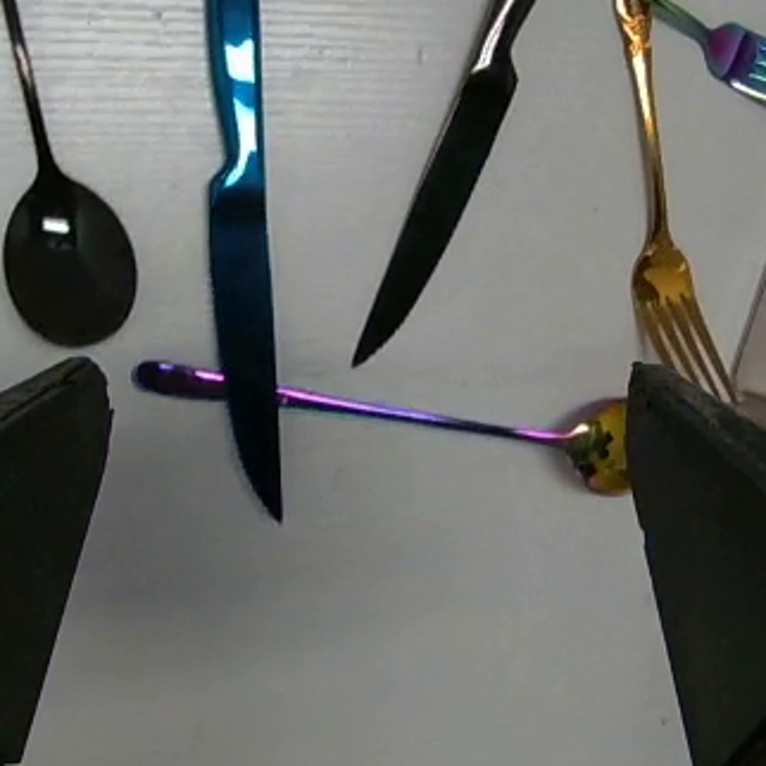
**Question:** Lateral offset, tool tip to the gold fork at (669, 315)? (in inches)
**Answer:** right: 4.4 in

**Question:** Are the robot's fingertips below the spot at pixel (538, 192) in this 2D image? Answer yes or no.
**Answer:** yes

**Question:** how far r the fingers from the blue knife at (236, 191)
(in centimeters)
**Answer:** 17.4 cm

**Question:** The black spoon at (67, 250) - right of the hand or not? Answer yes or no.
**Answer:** no

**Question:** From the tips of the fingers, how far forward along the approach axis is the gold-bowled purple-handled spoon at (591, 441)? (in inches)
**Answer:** 3.7 in

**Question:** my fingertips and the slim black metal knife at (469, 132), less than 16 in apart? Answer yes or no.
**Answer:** yes

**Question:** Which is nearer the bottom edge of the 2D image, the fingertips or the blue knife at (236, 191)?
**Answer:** the fingertips

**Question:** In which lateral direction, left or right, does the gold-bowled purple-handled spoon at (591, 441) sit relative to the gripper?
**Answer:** right

